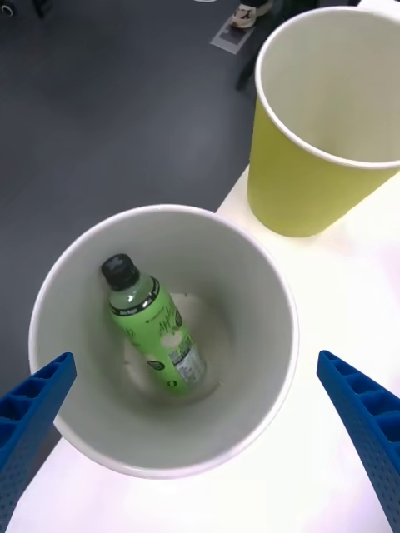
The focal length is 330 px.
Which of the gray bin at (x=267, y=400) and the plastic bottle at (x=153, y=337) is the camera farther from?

The plastic bottle, by depth.

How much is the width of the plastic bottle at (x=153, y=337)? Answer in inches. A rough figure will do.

Approximately 2 in.

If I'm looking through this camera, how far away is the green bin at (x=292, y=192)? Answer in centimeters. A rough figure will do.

39 cm, roughly.

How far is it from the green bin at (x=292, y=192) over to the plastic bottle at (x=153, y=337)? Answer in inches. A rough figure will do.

9 in or so.

